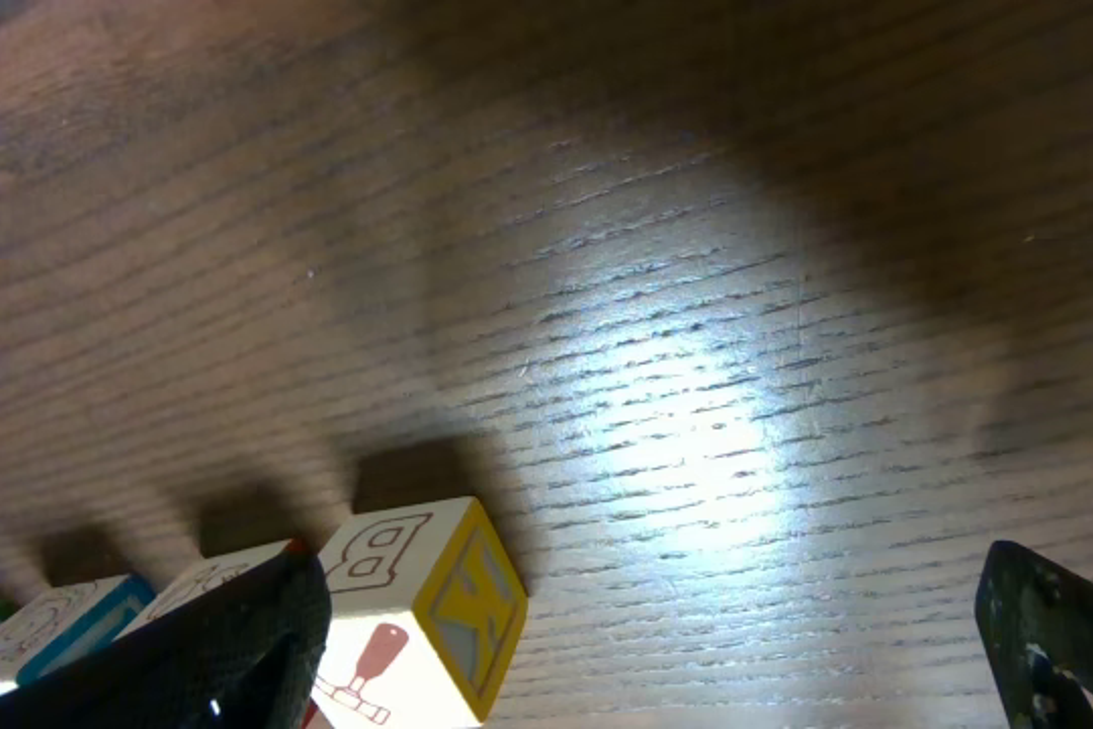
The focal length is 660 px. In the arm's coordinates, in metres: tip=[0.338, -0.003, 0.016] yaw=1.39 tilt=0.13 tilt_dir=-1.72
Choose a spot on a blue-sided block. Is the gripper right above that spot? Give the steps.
Blue-sided block: at (71, 620)
Spot straight below the gripper: (660, 487)
Error right in the image: about -0.129 m
Error up in the image: about -0.042 m
Image right, in the arm's axes = (cos(yaw), sin(yaw)) = (cos(1.39), sin(1.39)) = (0.180, 0.984)
Image up, in the arm's axes = (-sin(yaw), cos(yaw)) = (-0.984, 0.180)
Move = error right * image right + error up * image up = -0.129 * (0.180, 0.984) + (-0.042) * (-0.984, 0.180) = (0.018, -0.134) m
Target = tip + move = (0.338, -0.003) + (0.018, -0.134) = (0.356, -0.137) m
Length of the move = sqrt(0.018^2 + (-0.134)^2) = 0.135 m
Lined up (within 0.02 m)? 0.135 >= 0.02, so no
